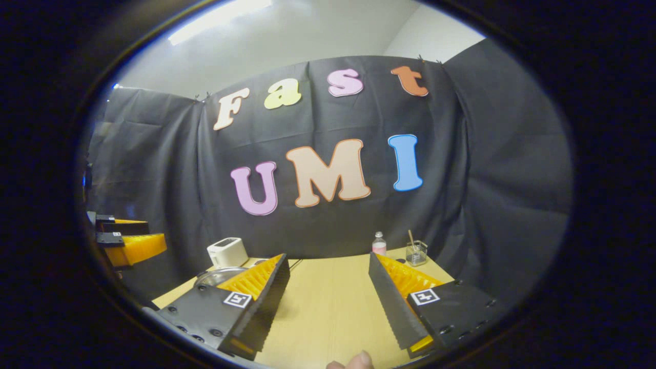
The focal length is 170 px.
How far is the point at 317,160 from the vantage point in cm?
77.1

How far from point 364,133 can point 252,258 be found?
1000mm

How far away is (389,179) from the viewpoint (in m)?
0.750

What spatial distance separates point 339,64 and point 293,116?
0.499 metres

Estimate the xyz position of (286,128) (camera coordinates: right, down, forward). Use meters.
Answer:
(-0.222, -0.352, 0.783)

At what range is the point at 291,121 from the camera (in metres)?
0.778

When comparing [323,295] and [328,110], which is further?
[328,110]

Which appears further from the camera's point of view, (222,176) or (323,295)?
(222,176)

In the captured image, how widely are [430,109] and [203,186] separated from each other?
143.8cm

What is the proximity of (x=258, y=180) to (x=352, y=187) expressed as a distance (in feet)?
1.593

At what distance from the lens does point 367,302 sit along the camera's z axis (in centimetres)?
39.9

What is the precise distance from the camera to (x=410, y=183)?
2.422ft

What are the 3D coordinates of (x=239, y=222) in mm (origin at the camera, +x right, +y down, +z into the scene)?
(-518, 223, 827)

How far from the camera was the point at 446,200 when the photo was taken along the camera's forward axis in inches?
28.88

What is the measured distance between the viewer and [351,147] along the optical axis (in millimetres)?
753

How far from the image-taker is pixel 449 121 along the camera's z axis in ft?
2.160

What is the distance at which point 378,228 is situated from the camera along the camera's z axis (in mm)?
767

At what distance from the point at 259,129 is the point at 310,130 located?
29.5 centimetres

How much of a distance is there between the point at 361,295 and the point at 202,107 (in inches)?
58.60

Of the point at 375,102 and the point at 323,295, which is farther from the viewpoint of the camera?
the point at 375,102

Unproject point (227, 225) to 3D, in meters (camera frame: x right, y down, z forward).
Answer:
(-0.610, 0.255, 0.832)
